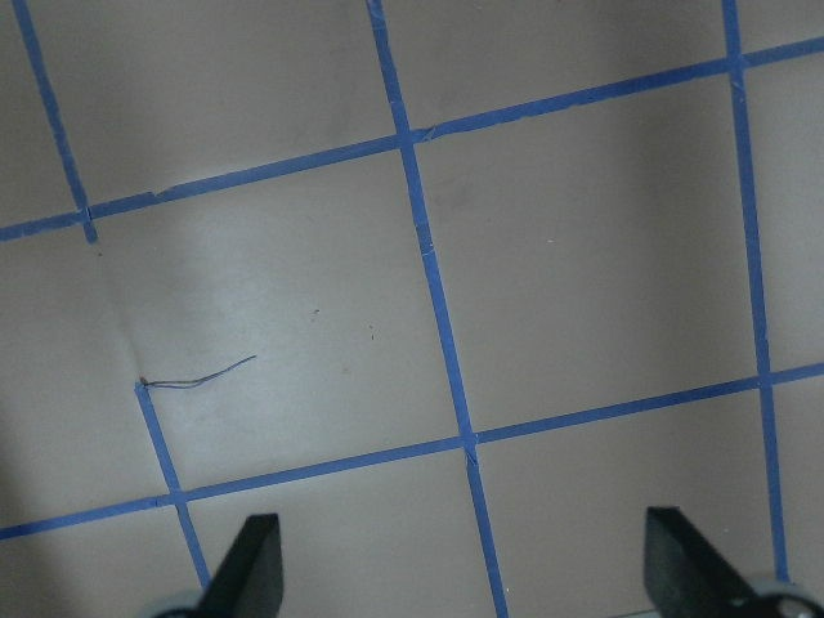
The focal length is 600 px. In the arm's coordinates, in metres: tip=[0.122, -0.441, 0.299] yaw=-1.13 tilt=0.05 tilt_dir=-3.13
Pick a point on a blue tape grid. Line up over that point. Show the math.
Blue tape grid: at (737, 63)
Going straight down, the gripper lands at: (438, 322)
Error right in the image ≈ 0.213 m
Error up in the image ≈ 0.185 m
Image right, in the arm's axes = (cos(yaw), sin(yaw)) = (cos(-1.13), sin(-1.13)) = (0.427, -0.904)
Image up, in the arm's axes = (-sin(yaw), cos(yaw)) = (0.904, 0.427)
Move = error right * image right + error up * image up = 0.213 * (0.427, -0.904) + 0.185 * (0.904, 0.427) = (0.258, -0.114) m
Goal = tip + move = (0.122, -0.441) + (0.258, -0.114) = (0.380, -0.555) m
Distance to move = sqrt(0.258^2 + (-0.114)^2) = 0.282 m
Lined up already (within 0.02 m)? 0.282 >= 0.02, so no
